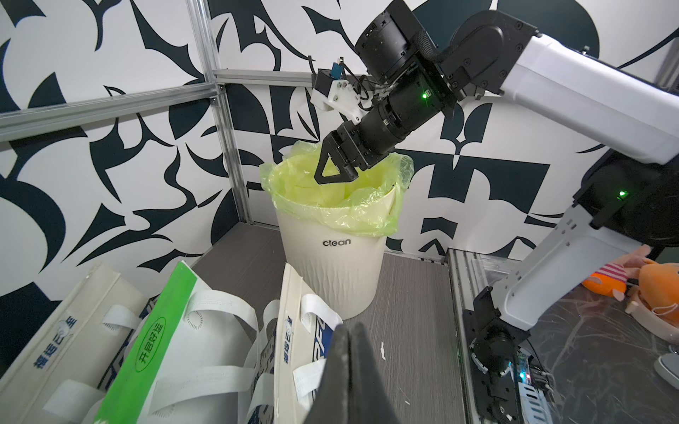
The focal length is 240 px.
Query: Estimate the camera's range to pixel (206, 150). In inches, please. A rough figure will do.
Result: 28 inches
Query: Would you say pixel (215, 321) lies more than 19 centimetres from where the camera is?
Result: Yes
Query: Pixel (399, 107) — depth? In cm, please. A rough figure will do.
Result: 29 centimetres
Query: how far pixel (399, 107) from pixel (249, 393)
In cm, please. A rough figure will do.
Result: 37 centimetres
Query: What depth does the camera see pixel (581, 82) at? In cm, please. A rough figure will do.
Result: 23 centimetres
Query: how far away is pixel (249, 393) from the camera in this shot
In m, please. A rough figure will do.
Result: 0.29 metres
